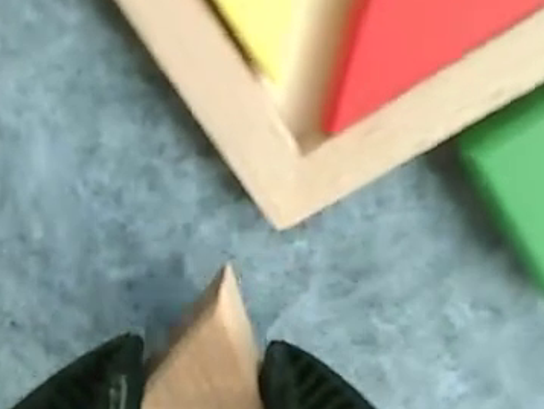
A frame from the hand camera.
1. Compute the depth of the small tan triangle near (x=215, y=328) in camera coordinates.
The distance between the camera and the small tan triangle near (x=215, y=328) comes out to 4.3 in.
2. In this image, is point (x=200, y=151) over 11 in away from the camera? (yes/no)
No
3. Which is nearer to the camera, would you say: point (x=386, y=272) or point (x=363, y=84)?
Comparing point (x=386, y=272) and point (x=363, y=84), the smaller distance from the camera belongs to point (x=363, y=84).
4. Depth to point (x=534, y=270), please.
Point (x=534, y=270) has a depth from the camera of 4.6 in.
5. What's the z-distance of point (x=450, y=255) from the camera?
Point (x=450, y=255) has a depth from the camera of 4.8 in.
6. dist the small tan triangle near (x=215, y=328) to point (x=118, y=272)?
Between the small tan triangle near (x=215, y=328) and point (x=118, y=272), the distance is 0.9 in.
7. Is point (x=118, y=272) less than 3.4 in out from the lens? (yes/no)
No
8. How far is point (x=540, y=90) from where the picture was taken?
The range from the camera to point (x=540, y=90) is 4.1 in.
